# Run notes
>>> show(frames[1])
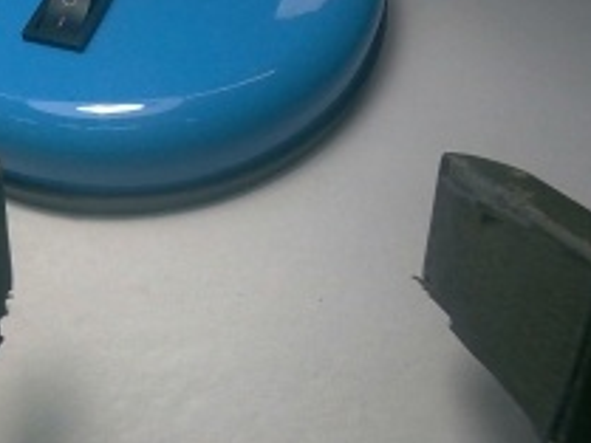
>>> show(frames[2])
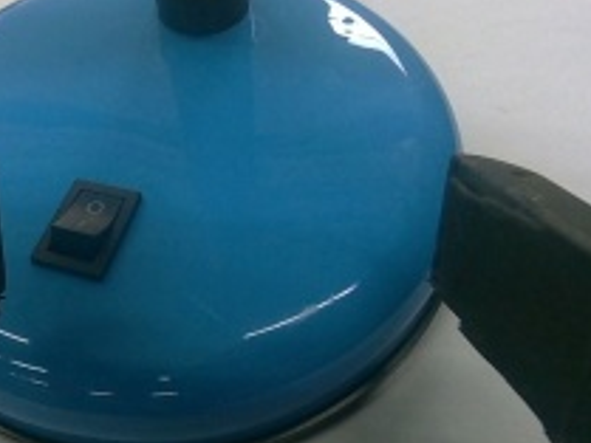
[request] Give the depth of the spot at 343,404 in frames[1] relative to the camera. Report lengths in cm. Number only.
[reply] 12.6
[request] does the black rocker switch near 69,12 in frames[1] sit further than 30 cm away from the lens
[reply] Nope
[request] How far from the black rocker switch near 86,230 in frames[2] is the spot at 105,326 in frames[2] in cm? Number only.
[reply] 1.9
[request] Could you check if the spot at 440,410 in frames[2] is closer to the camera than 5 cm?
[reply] Nope
